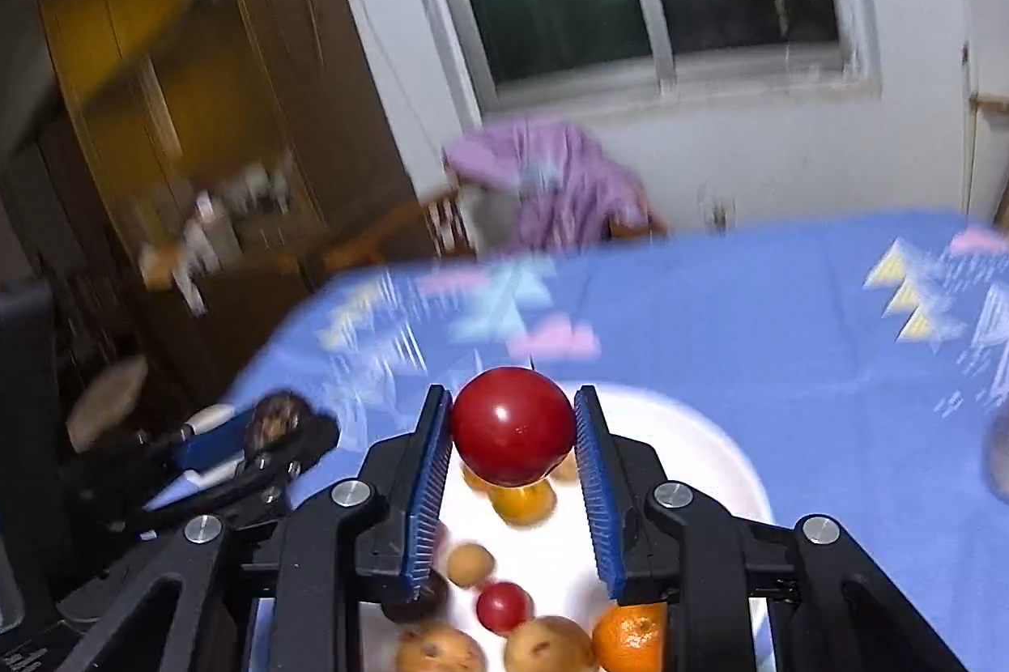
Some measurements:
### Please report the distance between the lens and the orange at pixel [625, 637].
Depth: 176 mm.

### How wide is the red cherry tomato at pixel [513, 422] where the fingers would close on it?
I'd put it at 28 mm.

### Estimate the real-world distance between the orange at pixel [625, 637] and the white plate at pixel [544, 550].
About 100 mm, straight-line.

